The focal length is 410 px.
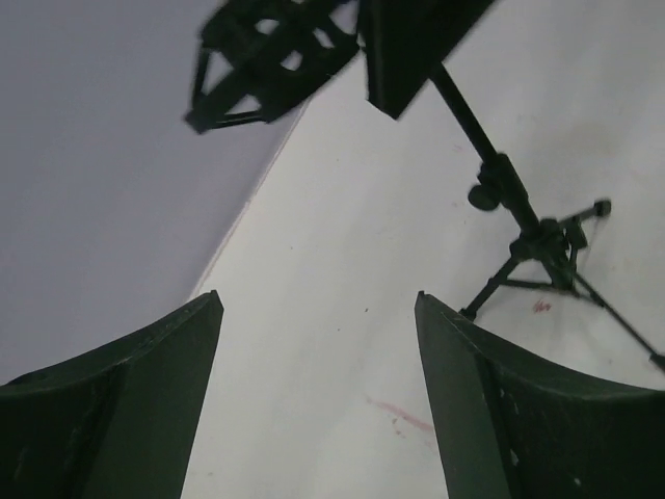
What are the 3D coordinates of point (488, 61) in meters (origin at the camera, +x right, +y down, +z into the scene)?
(0.208, -0.260, 0.546)

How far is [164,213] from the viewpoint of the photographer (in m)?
0.595

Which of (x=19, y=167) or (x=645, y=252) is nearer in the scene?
(x=645, y=252)

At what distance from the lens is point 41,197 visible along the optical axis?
18.90 inches

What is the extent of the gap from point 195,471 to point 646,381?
48.7 cm

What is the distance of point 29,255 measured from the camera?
1.585ft

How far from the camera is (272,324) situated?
0.541m

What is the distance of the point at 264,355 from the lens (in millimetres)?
526

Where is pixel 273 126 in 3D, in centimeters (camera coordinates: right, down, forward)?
(-10.7, -22.2, 70.5)

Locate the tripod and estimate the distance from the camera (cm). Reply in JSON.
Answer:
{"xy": [546, 250], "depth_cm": 30.3}

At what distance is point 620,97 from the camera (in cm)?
42.5

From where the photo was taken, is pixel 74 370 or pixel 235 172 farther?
pixel 235 172

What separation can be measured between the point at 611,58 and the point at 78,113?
0.625m

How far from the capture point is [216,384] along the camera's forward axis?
0.548 m

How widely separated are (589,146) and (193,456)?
585mm

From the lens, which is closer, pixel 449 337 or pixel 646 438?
pixel 646 438

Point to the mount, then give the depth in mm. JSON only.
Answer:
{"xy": [271, 57], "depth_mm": 148}

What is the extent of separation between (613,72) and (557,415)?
52.2 cm

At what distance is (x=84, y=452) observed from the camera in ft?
0.226
